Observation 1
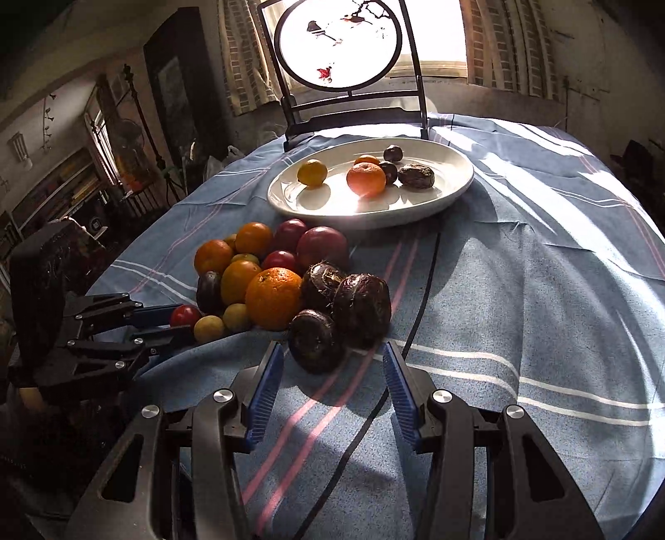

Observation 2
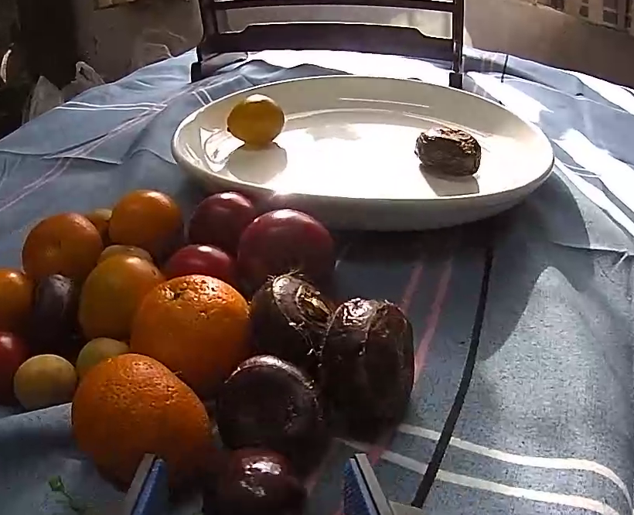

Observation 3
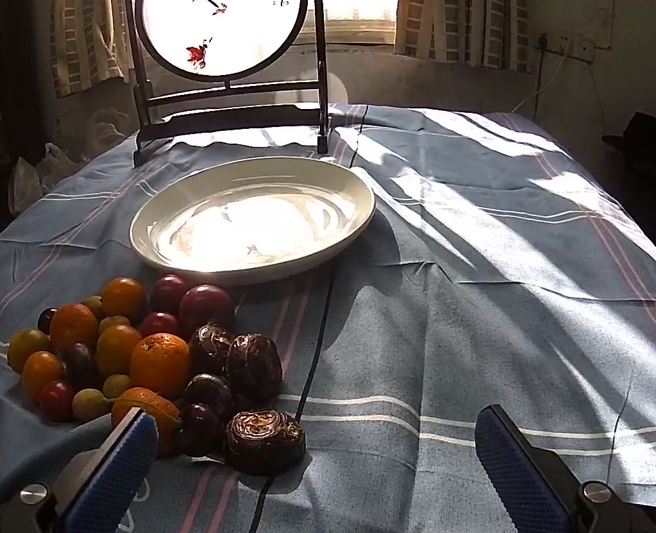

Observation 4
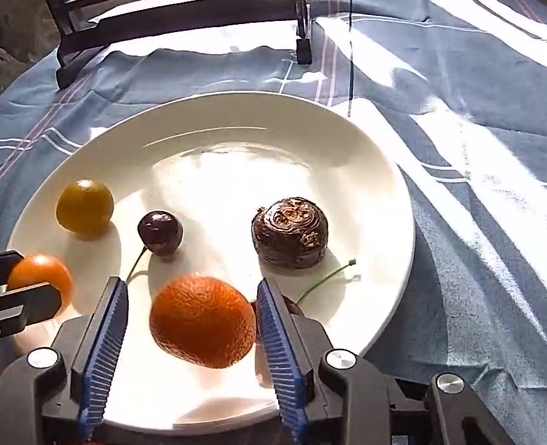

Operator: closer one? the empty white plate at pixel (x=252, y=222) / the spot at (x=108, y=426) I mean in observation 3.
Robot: the spot at (x=108, y=426)
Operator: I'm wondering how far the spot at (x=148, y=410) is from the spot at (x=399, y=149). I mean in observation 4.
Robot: 9.8 inches
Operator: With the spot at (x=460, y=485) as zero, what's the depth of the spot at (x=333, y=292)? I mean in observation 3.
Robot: 6.0 inches
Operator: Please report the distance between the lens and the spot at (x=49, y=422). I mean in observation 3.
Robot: 8.0 inches
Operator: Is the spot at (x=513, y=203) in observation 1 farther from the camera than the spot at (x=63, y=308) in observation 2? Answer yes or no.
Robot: yes
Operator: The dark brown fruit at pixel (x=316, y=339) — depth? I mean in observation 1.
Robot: 5.6 inches
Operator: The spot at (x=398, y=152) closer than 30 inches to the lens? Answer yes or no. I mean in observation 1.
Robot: yes
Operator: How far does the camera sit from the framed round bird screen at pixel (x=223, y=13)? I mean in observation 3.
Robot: 22.6 inches
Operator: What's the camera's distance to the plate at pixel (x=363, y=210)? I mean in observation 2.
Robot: 8.6 inches
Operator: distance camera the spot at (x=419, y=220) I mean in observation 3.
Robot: 16.9 inches
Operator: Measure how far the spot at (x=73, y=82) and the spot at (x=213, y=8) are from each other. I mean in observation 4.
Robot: 9.3 inches
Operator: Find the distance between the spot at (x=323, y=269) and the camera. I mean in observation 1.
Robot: 6.9 inches
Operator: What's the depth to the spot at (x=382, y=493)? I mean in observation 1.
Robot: 3.2 inches
